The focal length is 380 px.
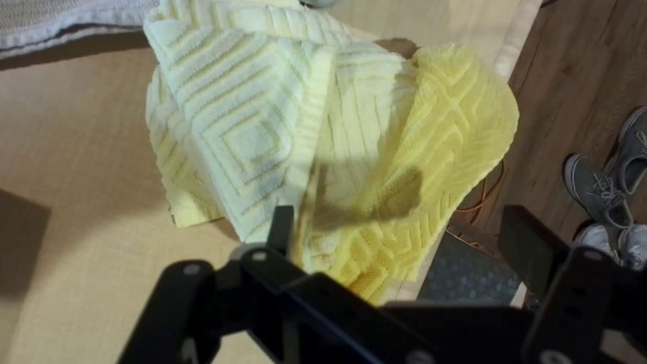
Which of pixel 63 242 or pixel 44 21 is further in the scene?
pixel 63 242

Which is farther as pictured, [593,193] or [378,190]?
[593,193]

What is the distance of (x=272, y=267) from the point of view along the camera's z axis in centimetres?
11.1

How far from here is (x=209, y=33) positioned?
19.9cm

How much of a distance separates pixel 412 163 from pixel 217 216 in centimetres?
15.1

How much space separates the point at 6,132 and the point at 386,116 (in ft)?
0.80

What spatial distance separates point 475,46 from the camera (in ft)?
0.98

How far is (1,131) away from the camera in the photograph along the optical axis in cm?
25.1

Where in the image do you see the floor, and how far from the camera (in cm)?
(566, 73), 117.3 cm

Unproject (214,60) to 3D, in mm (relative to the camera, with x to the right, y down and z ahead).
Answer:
(-57, -63, 200)

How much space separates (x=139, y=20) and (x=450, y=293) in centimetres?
65.5

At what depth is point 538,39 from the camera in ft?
3.72

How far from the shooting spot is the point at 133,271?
283 millimetres

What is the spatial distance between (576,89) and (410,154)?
1271mm

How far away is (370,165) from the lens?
0.667ft

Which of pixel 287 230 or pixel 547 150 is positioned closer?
pixel 287 230

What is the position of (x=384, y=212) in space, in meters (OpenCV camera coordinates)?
(0.032, 0.016, 0.202)

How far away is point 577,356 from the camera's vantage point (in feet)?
0.23
